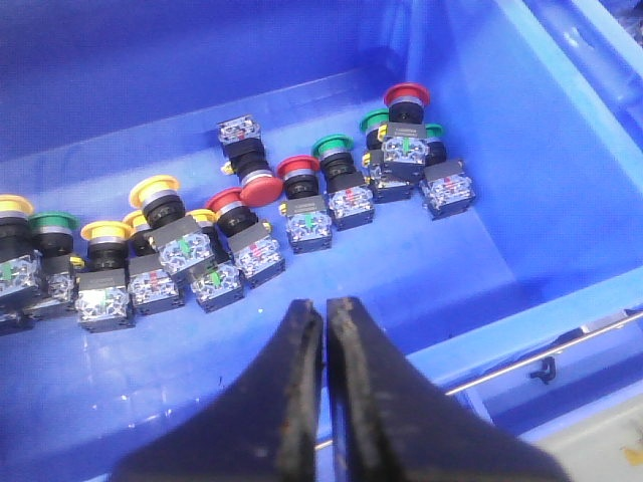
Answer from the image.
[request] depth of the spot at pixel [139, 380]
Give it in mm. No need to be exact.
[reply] 362 millimetres.
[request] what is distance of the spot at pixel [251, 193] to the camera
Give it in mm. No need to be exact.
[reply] 407 millimetres.
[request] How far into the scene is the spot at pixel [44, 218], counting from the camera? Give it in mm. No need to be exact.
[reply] 378 millimetres.
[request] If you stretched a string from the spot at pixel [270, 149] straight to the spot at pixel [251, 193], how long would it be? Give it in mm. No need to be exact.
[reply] 64 millimetres.
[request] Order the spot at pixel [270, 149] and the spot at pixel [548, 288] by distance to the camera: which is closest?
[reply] The spot at pixel [548, 288].
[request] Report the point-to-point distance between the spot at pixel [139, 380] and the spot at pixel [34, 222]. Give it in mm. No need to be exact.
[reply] 141 millimetres.
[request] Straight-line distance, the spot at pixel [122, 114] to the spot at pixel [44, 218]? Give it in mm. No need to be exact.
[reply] 115 millimetres.
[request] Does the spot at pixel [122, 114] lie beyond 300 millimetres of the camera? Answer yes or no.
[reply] Yes.
